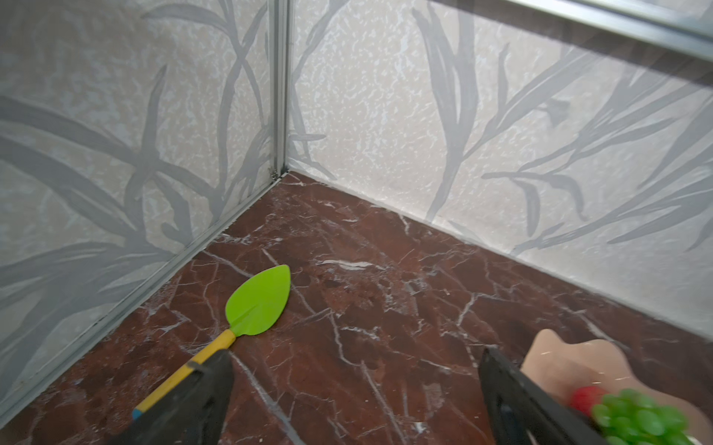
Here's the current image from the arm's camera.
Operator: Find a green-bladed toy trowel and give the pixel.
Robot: (262,304)
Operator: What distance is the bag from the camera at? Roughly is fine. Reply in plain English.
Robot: I'd need a view that shows the bag, and this one doesn't.
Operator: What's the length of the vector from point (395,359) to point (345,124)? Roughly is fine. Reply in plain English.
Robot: My estimate is 0.43 meters.
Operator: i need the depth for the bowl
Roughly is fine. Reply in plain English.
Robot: It's 0.34 meters away.
